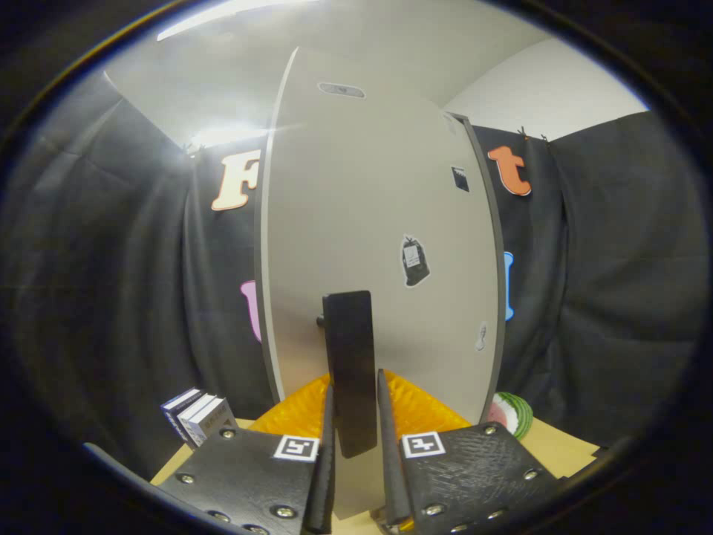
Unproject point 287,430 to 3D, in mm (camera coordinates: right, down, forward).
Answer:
(-29, 78, 77)

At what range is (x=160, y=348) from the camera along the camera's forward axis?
1.985ft

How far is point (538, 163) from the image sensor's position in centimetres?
76.9

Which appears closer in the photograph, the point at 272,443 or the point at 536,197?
the point at 272,443

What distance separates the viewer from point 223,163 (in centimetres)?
86.7

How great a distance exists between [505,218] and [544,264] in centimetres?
27.3

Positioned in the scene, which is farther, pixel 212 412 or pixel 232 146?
pixel 232 146

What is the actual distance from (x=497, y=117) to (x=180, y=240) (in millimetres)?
1990

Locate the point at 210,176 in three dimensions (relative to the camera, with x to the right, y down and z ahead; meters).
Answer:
(-0.643, -0.467, 0.864)

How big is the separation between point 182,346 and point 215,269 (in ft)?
1.245

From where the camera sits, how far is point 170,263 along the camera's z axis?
743mm

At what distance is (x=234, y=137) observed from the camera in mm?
922

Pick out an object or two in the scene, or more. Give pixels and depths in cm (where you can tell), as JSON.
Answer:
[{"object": "table", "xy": [563, 449]}, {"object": "orange textured mat", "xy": [295, 412], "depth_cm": 9.2}, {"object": "pale shoe cabinet door", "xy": [370, 223]}]

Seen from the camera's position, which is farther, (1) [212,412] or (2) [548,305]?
(2) [548,305]

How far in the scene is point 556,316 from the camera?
773mm

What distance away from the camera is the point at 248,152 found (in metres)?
0.869

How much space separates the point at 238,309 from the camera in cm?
80.3

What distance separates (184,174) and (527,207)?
57.77 inches
